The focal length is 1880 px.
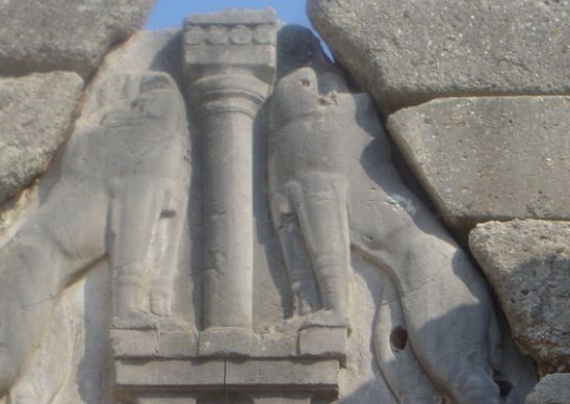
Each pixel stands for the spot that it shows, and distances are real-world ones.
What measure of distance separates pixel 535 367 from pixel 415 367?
359 mm

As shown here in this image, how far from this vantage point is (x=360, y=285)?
5831mm

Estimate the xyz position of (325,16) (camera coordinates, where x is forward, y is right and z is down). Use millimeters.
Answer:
(6256, 133, -616)

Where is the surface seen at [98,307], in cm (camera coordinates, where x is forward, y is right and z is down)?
(580, -58, 33)

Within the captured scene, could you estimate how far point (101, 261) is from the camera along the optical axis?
5.87 metres

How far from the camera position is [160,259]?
5.86m

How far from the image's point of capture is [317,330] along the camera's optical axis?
222 inches

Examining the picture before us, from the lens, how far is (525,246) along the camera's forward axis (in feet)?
18.9

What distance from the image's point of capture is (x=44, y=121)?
6.07m

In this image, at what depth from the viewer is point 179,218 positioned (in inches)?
234

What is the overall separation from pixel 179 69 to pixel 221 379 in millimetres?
1205

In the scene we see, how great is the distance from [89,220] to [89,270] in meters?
0.16

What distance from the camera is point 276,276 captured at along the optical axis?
586cm

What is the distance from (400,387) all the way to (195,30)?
1.42 m

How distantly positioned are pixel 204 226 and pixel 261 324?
394 mm

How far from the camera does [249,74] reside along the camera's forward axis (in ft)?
20.2

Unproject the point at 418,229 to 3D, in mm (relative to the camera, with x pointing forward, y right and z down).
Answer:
(5880, 417, 86)

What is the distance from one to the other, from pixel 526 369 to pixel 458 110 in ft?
2.95
